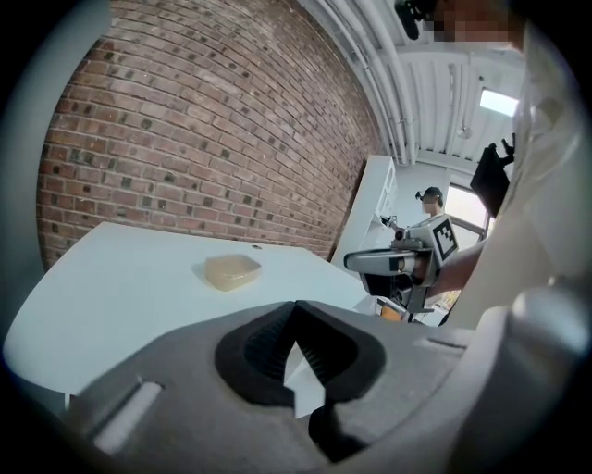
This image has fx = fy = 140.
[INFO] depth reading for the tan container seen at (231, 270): 356 mm
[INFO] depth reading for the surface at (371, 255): 181 mm
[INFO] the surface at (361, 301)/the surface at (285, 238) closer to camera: The surface at (361, 301)
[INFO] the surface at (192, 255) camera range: 421 mm
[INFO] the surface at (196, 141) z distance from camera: 443 mm
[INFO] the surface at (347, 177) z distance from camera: 1338 mm
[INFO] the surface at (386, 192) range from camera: 1374 mm
